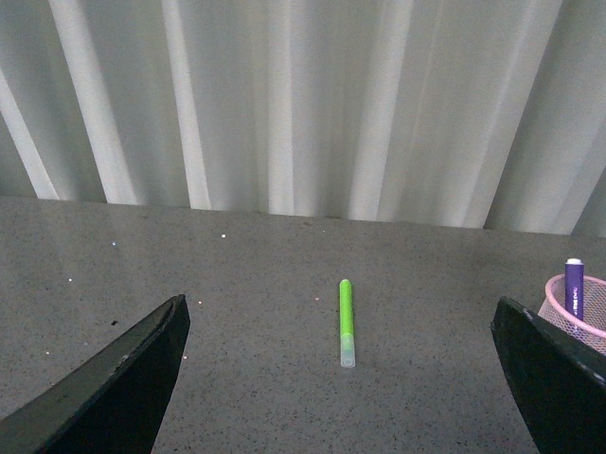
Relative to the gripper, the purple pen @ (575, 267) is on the right.
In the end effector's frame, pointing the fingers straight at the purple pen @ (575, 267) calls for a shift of 27.2 centimeters right and 15.4 centimeters down.
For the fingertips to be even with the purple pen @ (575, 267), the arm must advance 23.8 centimeters.
